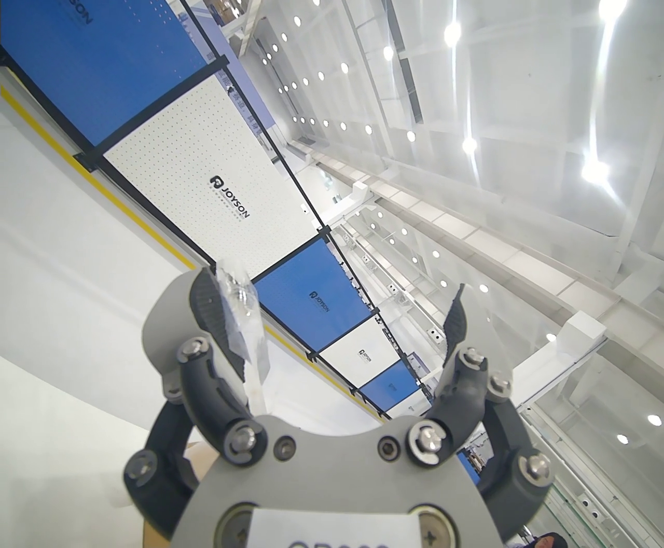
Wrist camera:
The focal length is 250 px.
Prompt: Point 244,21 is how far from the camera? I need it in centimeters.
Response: 1149.7 centimeters

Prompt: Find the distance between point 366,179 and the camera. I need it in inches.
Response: 556.8 inches

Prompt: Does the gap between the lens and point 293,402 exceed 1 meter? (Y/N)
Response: Y

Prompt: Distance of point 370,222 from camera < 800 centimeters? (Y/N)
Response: N

